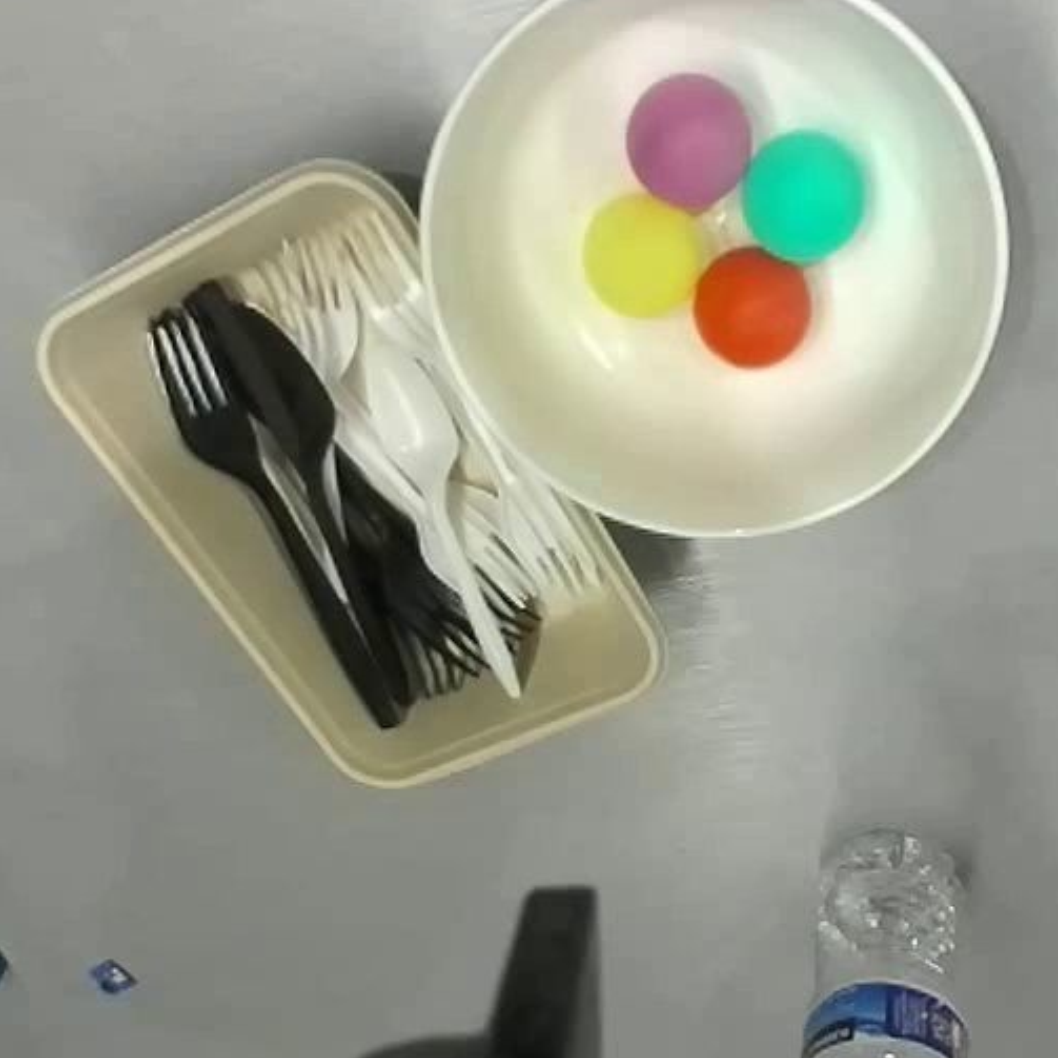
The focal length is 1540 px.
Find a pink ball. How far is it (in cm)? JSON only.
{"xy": [686, 141], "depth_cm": 47.1}
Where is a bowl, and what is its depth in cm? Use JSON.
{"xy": [808, 449], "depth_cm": 52.0}
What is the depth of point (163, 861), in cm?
71.1
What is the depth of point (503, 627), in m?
0.60
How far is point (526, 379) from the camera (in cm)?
52.1
